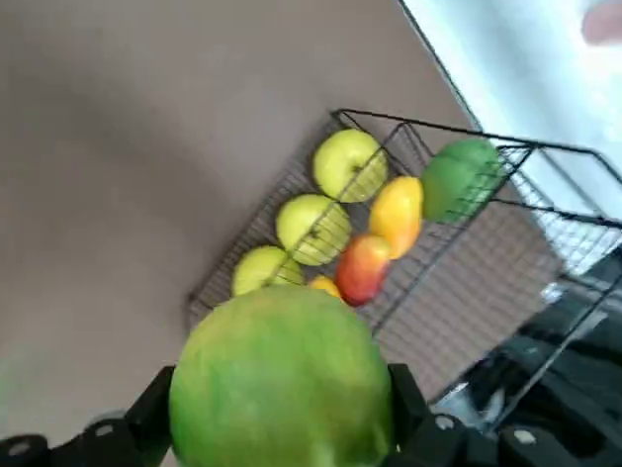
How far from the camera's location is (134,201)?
61.4 centimetres

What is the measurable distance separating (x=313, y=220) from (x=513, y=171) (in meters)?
0.311

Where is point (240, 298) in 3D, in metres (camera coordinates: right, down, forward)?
(-0.025, 0.023, 0.136)

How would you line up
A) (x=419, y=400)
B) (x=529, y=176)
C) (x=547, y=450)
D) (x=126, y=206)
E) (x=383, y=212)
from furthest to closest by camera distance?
(x=529, y=176) → (x=126, y=206) → (x=383, y=212) → (x=419, y=400) → (x=547, y=450)

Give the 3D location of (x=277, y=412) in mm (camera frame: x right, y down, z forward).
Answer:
(-9, 49, 105)

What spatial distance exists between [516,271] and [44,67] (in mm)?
884

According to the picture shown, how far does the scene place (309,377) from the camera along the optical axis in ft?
0.362

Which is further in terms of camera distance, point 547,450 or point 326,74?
point 326,74

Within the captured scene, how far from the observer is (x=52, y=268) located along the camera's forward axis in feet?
2.013

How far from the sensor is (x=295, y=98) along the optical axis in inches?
24.59

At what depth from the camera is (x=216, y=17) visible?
58.1cm

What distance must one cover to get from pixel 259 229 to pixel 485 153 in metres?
0.382

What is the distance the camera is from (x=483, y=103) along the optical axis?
0.672 m

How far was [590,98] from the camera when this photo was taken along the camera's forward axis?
70.1cm

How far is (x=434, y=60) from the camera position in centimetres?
64.9

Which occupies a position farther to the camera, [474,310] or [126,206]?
[474,310]

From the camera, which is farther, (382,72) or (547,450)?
(382,72)

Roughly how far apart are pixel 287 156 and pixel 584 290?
66.2 cm

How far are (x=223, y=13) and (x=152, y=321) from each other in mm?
513

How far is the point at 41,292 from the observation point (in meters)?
0.618

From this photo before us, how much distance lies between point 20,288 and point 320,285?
0.498 meters

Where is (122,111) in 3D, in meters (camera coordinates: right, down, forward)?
(-0.290, -0.188, 0.585)

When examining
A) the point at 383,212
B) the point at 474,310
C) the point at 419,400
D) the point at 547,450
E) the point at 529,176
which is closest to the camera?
the point at 547,450
